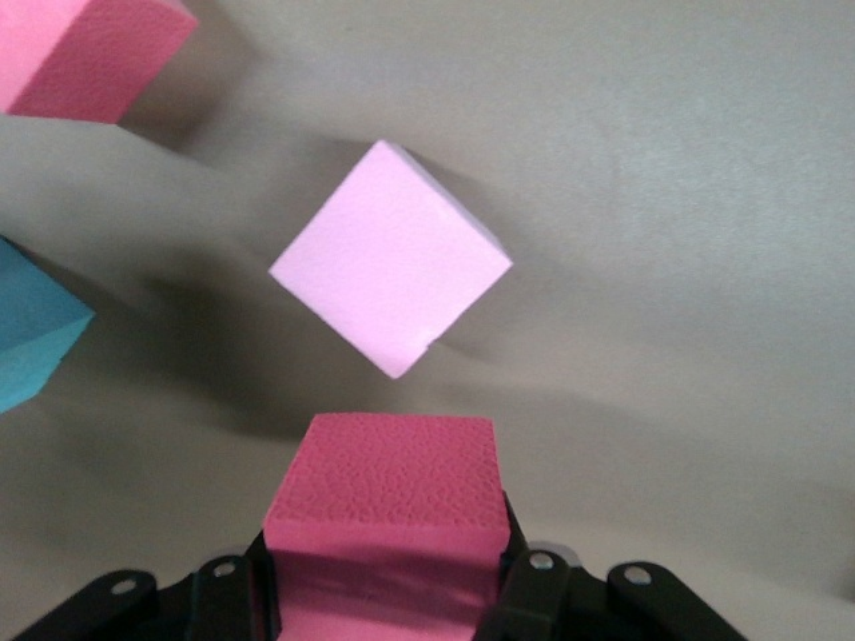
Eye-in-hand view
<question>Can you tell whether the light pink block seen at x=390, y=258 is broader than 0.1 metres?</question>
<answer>No.</answer>
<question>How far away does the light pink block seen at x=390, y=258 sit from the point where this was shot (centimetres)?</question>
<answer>The depth is 17.5 centimetres.</answer>
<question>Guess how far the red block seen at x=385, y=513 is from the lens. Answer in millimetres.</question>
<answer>Approximately 125 millimetres.</answer>
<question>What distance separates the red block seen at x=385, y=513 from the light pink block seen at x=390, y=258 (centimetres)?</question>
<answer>That's roughly 8.4 centimetres.</answer>
